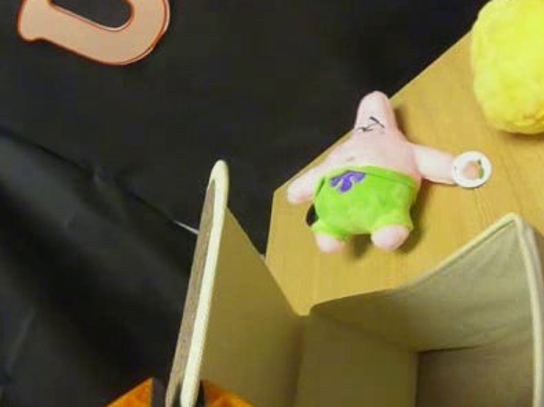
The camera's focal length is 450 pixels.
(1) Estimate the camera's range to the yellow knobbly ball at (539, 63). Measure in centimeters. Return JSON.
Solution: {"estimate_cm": 35.0}
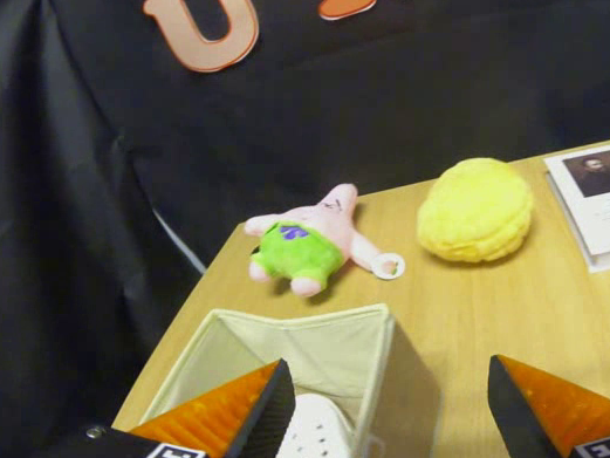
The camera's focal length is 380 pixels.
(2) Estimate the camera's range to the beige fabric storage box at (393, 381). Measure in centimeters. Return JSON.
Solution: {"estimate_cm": 23.0}
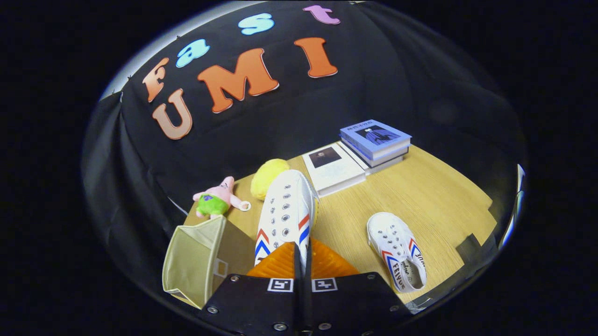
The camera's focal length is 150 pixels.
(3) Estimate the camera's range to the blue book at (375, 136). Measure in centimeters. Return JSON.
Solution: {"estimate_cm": 45.8}
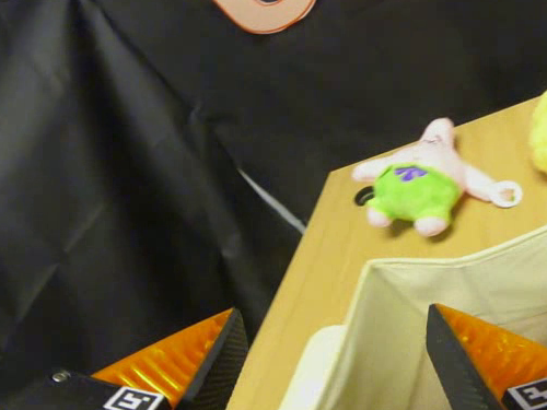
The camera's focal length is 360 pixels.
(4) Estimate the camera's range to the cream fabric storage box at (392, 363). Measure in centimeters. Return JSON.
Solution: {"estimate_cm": 27.6}
